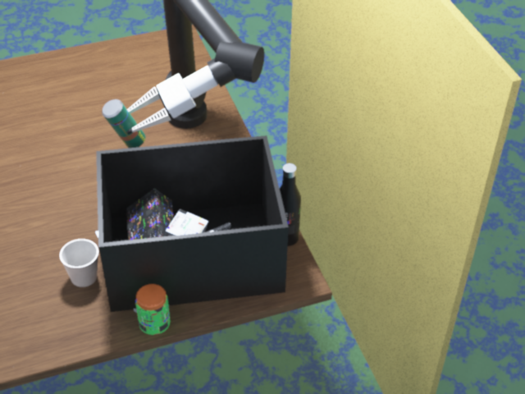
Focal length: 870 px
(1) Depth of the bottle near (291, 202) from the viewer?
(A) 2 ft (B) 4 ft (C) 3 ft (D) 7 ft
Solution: (D)
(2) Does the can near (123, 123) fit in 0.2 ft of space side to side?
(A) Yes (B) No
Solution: (A)
